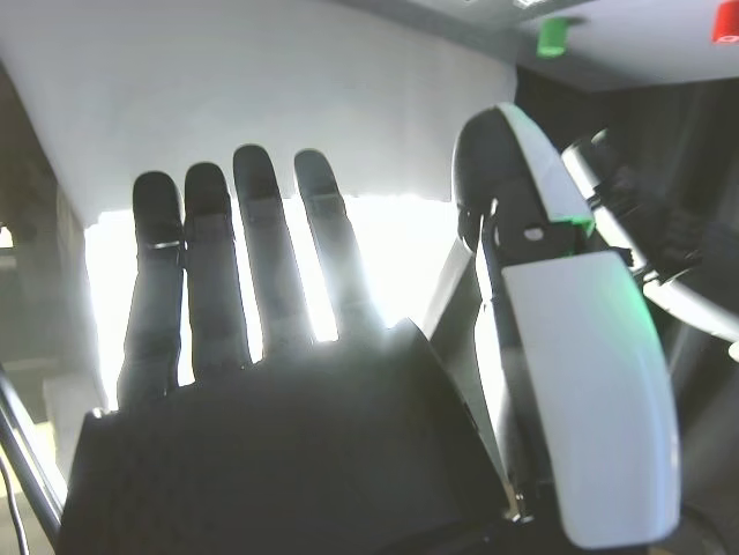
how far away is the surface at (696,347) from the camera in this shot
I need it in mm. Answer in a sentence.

Relative to the camera, the surface at (696,347) sits at a depth of 760 millimeters.

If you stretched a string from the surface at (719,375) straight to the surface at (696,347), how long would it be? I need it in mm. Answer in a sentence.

The distance from the surface at (719,375) to the surface at (696,347) is 73 millimeters.

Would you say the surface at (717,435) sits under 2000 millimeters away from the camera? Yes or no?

yes

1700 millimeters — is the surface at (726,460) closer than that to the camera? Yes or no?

yes

